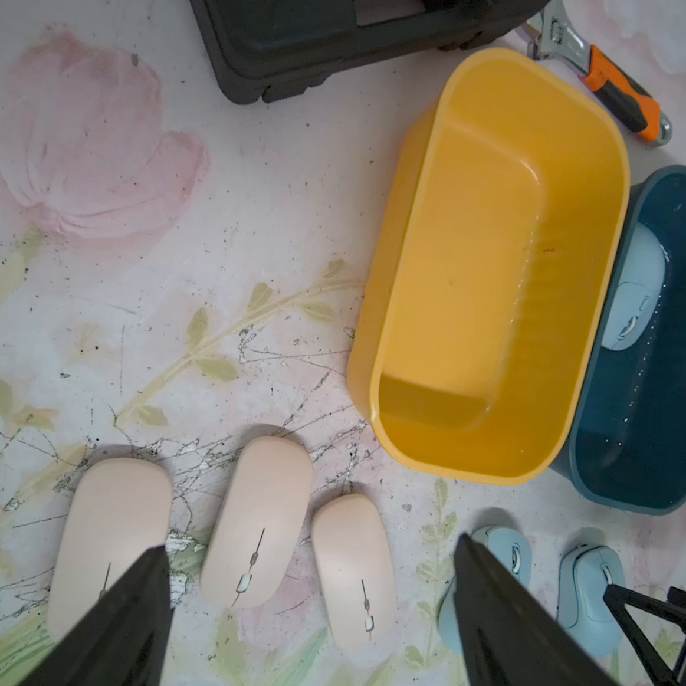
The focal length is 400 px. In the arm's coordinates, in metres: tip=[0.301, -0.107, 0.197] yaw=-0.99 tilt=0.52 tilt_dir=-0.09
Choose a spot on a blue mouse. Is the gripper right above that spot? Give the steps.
Blue mouse: pixel (591, 564)
Going straight down, the gripper lands at: (223, 407)
Gap right in the picture ≈ 0.328 m
Gap up in the picture ≈ -0.158 m
Picture right, in the arm's axes = (cos(yaw), sin(yaw)) = (cos(-0.99), sin(-0.99)) = (0.549, -0.836)
Picture up, in the arm's axes = (-sin(yaw), cos(yaw)) = (0.836, 0.549)
Move = gap right × picture right + gap up × picture up = 0.328 × (0.549, -0.836) + (-0.158) × (0.836, 0.549) = (0.048, -0.361) m
New position = tip + move = (0.301, -0.107) + (0.048, -0.361) = (0.349, -0.468) m
Length of the move = √(0.048² + (-0.361)²) = 0.364 m
Lined up (within 0.02 m)? 0.364 ≥ 0.02, so no
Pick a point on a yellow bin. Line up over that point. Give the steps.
Yellow bin: pixel (505, 207)
Going straight down, the gripper lands at: (223, 407)
Gap right in the picture ≈ 0.222 m
Gap up in the picture ≈ 0.138 m
Picture right, in the arm's axes = (cos(yaw), sin(yaw)) = (cos(-0.99), sin(-0.99)) = (0.549, -0.836)
Picture up, in the arm's axes = (-sin(yaw), cos(yaw)) = (0.836, 0.549)
Move = gap right × picture right + gap up × picture up = 0.222 × (0.549, -0.836) + 0.138 × (0.836, 0.549) = (0.237, -0.110) m
New position = tip + move = (0.301, -0.107) + (0.237, -0.110) = (0.538, -0.217) m
Length of the move = √(0.237² + (-0.110)²) = 0.261 m
Already lined up (within 0.02 m)? 0.261 ≥ 0.02, so no
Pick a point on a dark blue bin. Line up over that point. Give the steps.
Dark blue bin: pixel (631, 458)
Going straight down, the gripper lands at: (223, 407)
Gap right in the picture ≈ 0.371 m
Gap up in the picture ≈ -0.069 m
Picture right, in the arm's axes = (cos(yaw), sin(yaw)) = (cos(-0.99), sin(-0.99)) = (0.549, -0.836)
Picture up, in the arm's axes = (-sin(yaw), cos(yaw)) = (0.836, 0.549)
Move = gap right × picture right + gap up × picture up = 0.371 × (0.549, -0.836) + (-0.069) × (0.836, 0.549) = (0.146, -0.348) m
New position = tip + move = (0.301, -0.107) + (0.146, -0.348) = (0.447, -0.455) m
Length of the move = √(0.146² + (-0.348)²) = 0.377 m
Already lined up (within 0.02 m)? 0.377 ≥ 0.02, so no
